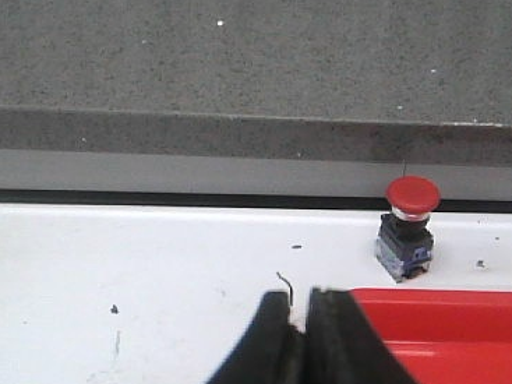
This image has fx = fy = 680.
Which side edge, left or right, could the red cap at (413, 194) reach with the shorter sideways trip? Right
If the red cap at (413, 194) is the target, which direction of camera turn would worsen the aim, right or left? Left
